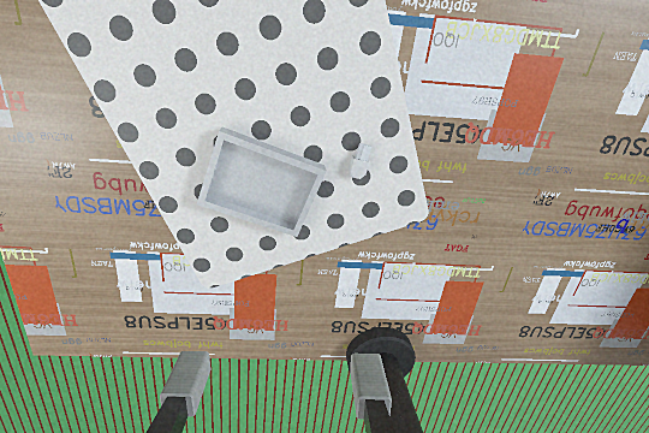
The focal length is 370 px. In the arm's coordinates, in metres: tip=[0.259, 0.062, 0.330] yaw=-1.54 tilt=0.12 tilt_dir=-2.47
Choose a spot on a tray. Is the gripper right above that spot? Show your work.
Tray: at (260, 183)
Where the gripper would land: (280, 159)
Error right in the picture: about -0.022 m
Error up in the picture: about -0.030 m
Picture right, in the arm's axes = (cos(yaw), sin(yaw)) = (cos(-1.54), sin(-1.54)) = (0.031, -1.000)
Picture up, in the arm's axes = (-sin(yaw), cos(yaw)) = (1.000, 0.031)
Move = error right * picture right + error up * picture up = -0.022 * (0.031, -1.000) + (-0.030) * (1.000, 0.031) = (-0.031, 0.021) m
Target = tip + move = (0.259, 0.062) + (-0.031, 0.021) = (0.228, 0.083) m
Length of the move = sqrt((-0.031)^2 + 0.021^2) = 0.037 m
Lined up (within 0.02 m)? 0.037 >= 0.02, so no
